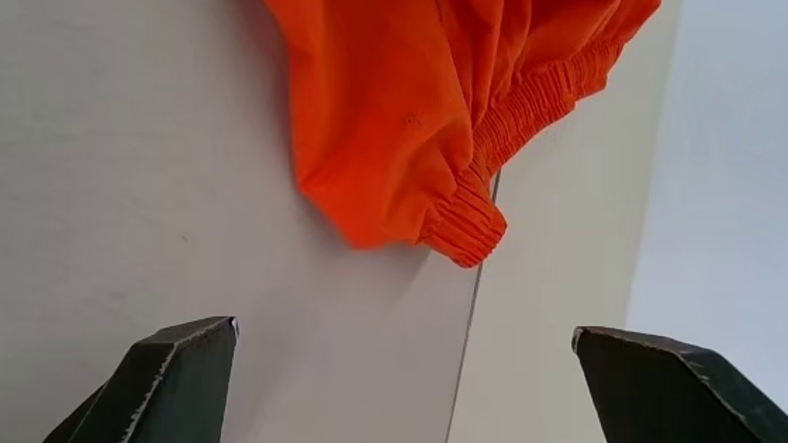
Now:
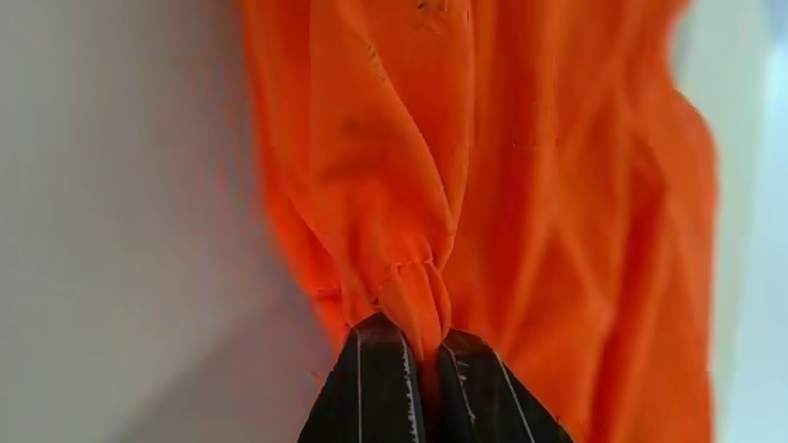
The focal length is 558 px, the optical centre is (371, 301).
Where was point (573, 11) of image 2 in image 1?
out of view
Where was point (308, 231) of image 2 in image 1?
moved
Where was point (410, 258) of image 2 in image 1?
moved
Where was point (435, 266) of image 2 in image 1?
moved
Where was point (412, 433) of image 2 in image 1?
on the gripper
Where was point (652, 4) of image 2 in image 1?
out of view
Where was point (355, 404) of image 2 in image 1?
on the gripper
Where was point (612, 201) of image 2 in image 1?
out of view
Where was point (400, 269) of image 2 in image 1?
moved
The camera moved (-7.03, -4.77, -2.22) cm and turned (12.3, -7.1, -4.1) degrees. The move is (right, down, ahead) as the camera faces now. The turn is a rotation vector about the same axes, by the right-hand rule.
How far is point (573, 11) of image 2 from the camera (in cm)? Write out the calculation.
In image 1: out of view, so can't triangulate
Depth by eye ≈ 17.3 cm
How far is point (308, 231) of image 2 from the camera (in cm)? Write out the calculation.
In image 1: it moved, so can't triangulate
Depth by eye ≈ 10.3 cm
